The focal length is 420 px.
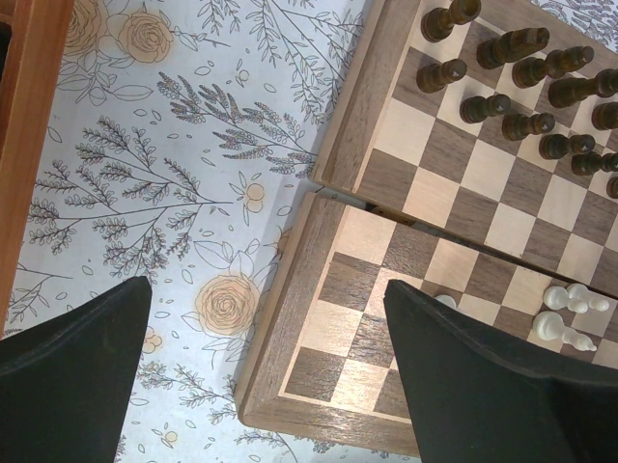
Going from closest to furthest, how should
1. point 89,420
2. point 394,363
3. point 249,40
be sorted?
point 89,420 → point 249,40 → point 394,363

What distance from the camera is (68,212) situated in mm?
220

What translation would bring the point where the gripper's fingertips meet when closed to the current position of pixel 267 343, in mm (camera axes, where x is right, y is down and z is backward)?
(-10, 45, -90)

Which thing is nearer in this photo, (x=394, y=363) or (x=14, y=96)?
(x=14, y=96)

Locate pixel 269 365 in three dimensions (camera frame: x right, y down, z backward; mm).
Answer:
(-23, 78, -240)

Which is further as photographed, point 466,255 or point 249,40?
point 466,255

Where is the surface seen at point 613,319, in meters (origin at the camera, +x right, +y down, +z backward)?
(0.215, 0.063, -0.309)

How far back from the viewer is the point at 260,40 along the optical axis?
23.8cm

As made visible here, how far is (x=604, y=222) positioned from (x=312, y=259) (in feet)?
0.68

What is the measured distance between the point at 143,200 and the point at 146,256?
0.107 feet

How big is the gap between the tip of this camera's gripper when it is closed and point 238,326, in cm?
12.0

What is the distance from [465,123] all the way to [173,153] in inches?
6.80

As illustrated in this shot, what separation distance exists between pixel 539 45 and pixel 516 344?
0.626 ft

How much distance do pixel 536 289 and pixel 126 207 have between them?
265 mm

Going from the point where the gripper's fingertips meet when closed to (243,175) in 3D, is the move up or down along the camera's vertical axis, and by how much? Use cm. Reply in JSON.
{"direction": "up", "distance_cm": 5.4}

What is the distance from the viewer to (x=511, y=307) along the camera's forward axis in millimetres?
282

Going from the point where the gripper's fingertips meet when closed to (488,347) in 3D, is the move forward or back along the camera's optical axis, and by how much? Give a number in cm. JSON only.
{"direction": "back", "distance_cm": 6.0}

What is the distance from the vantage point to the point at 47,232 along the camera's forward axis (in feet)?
0.72

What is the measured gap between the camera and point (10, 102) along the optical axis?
0.536 ft

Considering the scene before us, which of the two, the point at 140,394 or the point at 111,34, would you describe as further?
the point at 140,394

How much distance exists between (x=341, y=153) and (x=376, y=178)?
2.5 centimetres

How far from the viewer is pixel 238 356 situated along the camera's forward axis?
0.854 ft

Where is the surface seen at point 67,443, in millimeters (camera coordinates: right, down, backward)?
(-53, 46, -85)

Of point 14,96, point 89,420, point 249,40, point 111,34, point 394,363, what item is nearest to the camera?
point 89,420

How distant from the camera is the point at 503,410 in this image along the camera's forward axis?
0.08 m

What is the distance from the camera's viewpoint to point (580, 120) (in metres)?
0.28

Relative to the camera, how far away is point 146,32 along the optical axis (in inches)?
8.65
